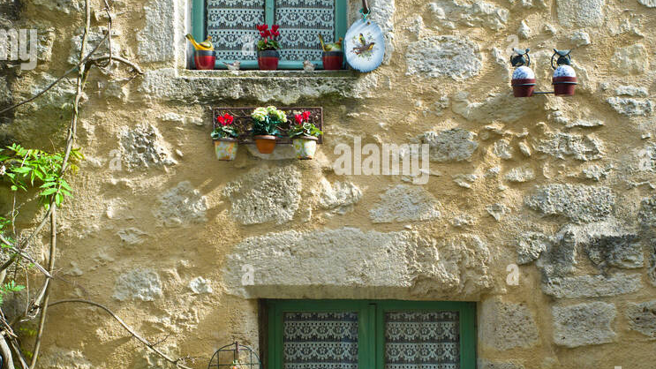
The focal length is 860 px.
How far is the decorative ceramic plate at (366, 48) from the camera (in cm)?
371.5
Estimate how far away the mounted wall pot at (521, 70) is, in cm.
362.3
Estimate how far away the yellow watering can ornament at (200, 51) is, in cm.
380.7
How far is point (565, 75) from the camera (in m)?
3.664
